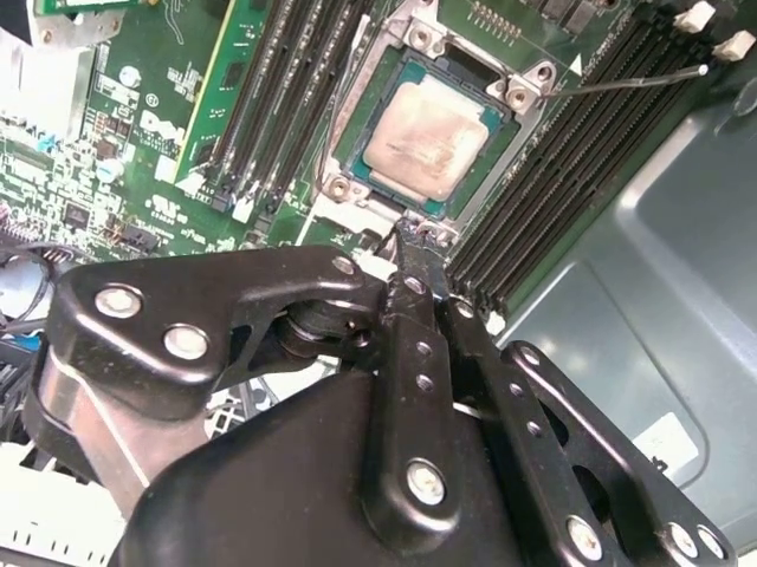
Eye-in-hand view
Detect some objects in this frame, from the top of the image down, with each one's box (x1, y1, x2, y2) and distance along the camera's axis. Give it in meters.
1. green motherboard: [0, 0, 692, 261]; 0.180 m
2. black RAM slot: [224, 0, 318, 185]; 0.179 m
3. black RAM slot: [254, 0, 349, 187]; 0.184 m
4. black RAM slot: [266, 0, 375, 213]; 0.198 m
5. black RAM slot: [211, 1, 286, 172]; 0.205 m
6. black RAM slot: [448, 12, 709, 309]; 0.204 m

